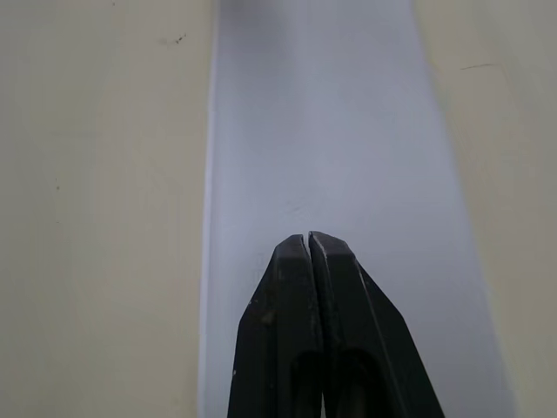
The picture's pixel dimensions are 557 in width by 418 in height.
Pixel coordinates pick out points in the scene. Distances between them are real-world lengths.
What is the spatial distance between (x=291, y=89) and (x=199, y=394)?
0.347ft

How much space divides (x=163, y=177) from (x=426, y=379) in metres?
0.096

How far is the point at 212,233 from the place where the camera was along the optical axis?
108 mm

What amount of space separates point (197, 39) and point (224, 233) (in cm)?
9.0

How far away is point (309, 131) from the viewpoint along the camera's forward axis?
0.402ft

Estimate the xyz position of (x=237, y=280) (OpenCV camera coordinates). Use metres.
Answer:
(-0.011, 0.021, 0.102)

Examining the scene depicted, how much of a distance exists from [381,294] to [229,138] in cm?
7.7

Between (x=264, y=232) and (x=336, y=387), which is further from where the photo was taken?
(x=264, y=232)

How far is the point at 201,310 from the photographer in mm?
100

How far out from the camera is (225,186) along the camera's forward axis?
11.4 centimetres

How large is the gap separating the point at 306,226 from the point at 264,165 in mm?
26

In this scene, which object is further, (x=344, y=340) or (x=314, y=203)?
(x=314, y=203)

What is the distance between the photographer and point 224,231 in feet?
0.356

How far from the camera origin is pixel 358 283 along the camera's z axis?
0.224ft

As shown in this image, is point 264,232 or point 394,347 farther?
point 264,232

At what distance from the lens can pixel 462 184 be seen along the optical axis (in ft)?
0.386

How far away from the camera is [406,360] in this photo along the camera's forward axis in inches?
2.28

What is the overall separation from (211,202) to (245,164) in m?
0.018

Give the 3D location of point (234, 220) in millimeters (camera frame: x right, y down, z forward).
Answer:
(-13, 4, 110)

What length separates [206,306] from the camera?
0.327 ft

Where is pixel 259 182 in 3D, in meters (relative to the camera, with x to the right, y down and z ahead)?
(-0.005, -0.009, 0.114)
